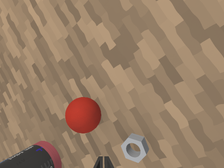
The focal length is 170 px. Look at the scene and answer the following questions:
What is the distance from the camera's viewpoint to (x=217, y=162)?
169 mm

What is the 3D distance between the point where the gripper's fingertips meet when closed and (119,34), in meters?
0.13

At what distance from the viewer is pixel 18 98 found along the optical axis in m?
0.28

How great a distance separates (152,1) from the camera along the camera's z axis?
0.568 feet

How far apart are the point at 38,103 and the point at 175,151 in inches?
8.03

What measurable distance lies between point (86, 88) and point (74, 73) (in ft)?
0.09

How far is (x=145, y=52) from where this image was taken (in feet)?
0.60

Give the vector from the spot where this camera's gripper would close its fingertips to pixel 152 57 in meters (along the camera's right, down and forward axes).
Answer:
(0.048, -0.083, 0.060)

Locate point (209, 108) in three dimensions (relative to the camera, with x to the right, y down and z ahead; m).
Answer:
(0.092, 0.023, 0.166)

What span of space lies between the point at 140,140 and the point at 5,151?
11.17 inches

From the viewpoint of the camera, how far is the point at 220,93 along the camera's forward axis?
160 millimetres

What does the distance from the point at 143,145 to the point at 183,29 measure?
12.5 centimetres

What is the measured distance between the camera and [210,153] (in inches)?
6.71

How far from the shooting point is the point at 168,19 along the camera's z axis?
170 mm

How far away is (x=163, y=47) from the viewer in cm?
17.5

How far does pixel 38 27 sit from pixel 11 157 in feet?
0.61

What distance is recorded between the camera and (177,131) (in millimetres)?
180

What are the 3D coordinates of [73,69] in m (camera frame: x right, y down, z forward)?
(-0.053, -0.019, 0.226)

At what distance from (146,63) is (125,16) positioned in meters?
0.06

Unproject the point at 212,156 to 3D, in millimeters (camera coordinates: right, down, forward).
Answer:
(97, 70, 170)
